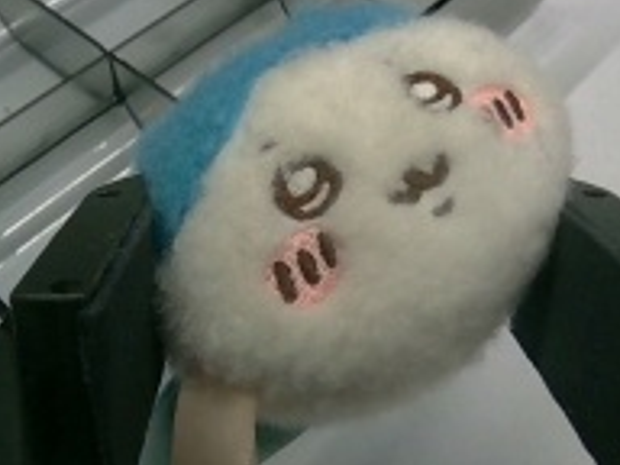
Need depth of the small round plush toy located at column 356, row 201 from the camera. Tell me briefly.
7 cm or so.
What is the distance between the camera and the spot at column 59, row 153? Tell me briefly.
18 cm.
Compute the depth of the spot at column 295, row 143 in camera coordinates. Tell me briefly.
The depth is 8 cm.
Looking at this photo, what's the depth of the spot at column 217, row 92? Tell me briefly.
8 cm, roughly.
